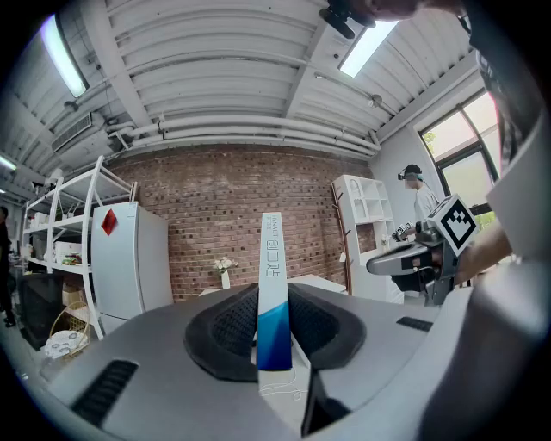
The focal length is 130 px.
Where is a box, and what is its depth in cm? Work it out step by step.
Location: (271, 292)
Endpoints: (258, 291), (287, 291)
Apparent span = 287 - 258 = 29 px
True span ≈ 2.4 cm
Depth = focal length * true span / apparent span = 130 * 2.4 / 29 = 10.8 cm
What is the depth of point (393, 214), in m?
1.930
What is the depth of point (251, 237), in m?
1.428
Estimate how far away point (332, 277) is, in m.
1.593
